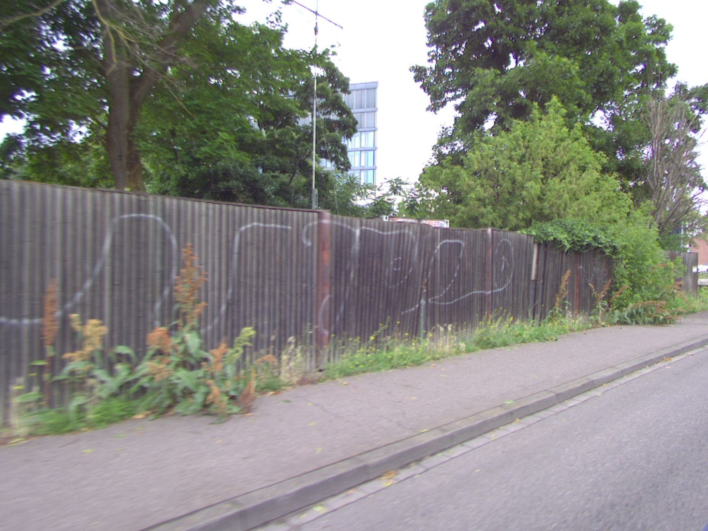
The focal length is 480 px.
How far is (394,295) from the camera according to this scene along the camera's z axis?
7132 millimetres

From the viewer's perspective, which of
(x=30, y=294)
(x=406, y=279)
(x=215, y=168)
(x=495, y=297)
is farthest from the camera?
(x=215, y=168)

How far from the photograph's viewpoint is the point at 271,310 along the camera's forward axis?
5797 mm

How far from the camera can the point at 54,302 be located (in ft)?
14.1

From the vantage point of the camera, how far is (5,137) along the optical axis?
12295mm

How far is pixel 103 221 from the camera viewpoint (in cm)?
456

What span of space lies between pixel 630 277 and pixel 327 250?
10.9 metres

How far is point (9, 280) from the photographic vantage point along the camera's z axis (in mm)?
4053

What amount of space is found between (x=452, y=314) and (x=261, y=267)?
3.82m

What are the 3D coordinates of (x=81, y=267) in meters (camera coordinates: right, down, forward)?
(-2.52, 0.02, 4.43)

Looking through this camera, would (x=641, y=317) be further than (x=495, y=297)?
Yes

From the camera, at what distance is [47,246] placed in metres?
4.25

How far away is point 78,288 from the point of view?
14.4 ft

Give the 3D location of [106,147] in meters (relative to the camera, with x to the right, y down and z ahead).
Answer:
(-6.87, -3.15, 13.31)

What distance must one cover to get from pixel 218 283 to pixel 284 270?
88 cm

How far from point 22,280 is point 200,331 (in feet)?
5.44

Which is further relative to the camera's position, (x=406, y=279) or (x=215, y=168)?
(x=215, y=168)

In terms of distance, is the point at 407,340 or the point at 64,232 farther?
the point at 407,340

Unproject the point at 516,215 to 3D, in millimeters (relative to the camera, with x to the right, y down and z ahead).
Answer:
(4973, -1473, 14734)

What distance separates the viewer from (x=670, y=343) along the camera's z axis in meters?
8.84

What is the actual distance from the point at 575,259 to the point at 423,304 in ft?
18.9

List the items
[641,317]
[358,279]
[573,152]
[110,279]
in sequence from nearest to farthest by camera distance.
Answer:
[110,279], [358,279], [641,317], [573,152]

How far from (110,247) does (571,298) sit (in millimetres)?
10263
